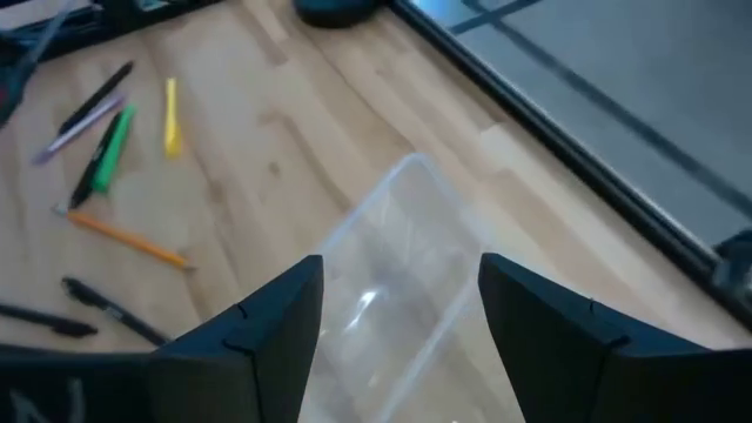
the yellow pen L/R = left
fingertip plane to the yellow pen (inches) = 14.1
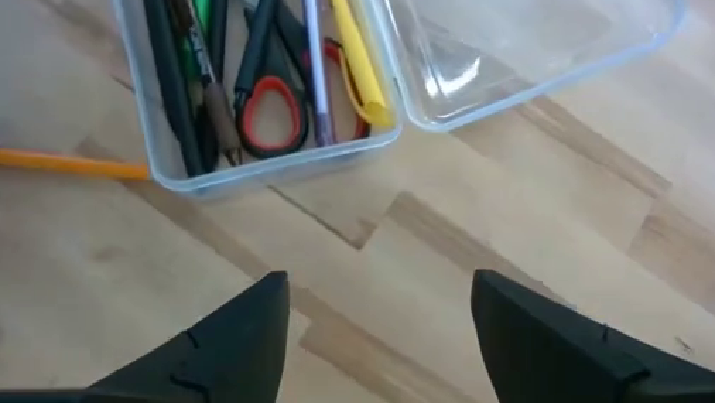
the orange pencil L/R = left
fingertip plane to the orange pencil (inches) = 5.4
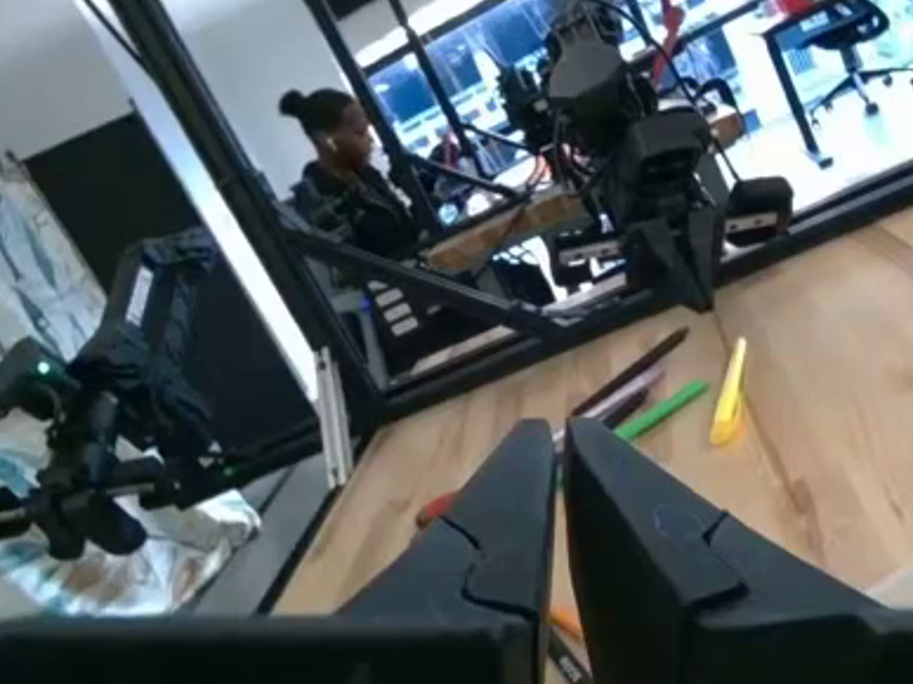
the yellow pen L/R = right
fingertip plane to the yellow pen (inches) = 14.8
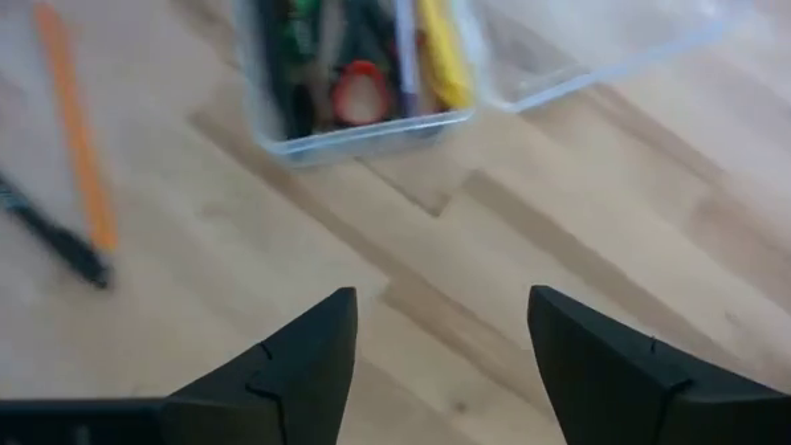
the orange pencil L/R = left
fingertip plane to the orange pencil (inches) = 5.8
